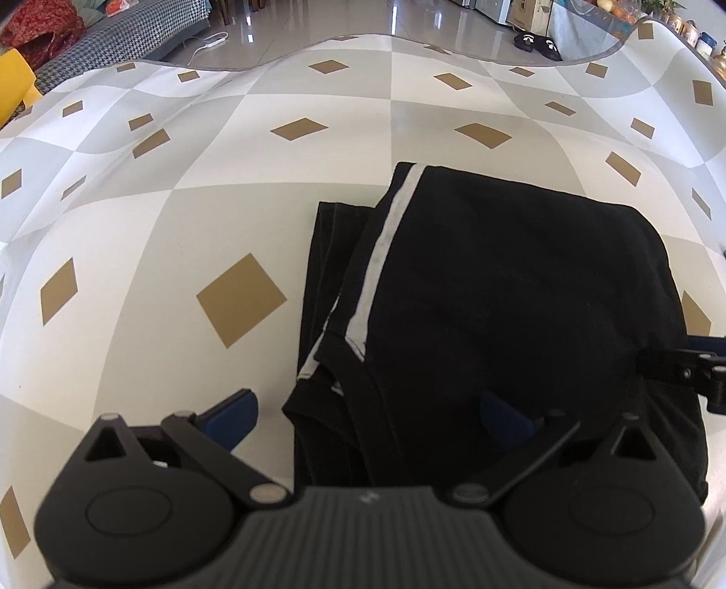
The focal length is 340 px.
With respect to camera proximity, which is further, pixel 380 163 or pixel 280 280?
pixel 380 163

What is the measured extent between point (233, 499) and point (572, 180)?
1.065 feet

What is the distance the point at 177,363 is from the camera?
0.546 feet

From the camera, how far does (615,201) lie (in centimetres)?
24.5

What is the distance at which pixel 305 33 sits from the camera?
1.320 meters

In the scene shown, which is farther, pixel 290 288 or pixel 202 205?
pixel 202 205

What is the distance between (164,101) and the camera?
483mm

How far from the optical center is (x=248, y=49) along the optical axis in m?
1.179

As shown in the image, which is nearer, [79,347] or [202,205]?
[79,347]

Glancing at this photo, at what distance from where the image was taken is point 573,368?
14.1cm

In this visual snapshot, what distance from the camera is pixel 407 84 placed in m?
0.375

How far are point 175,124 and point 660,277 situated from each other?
47.1cm

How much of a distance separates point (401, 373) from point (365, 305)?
0.114 feet

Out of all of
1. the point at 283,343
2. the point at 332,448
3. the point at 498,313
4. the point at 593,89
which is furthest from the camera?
the point at 593,89

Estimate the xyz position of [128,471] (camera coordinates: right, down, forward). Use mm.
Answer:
(-53, 39, 55)

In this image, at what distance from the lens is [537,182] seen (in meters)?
0.246

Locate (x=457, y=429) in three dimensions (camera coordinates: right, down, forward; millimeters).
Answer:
(40, 56, 131)

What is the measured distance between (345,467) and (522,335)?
0.100 meters

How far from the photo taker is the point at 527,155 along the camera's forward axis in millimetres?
266

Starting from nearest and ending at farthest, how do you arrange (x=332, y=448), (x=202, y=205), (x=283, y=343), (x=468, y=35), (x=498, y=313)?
(x=332, y=448) → (x=498, y=313) → (x=283, y=343) → (x=202, y=205) → (x=468, y=35)

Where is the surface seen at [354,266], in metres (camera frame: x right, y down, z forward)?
(-0.004, -0.014, 0.166)

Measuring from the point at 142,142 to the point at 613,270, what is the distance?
1.463 ft

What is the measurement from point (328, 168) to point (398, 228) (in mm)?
108
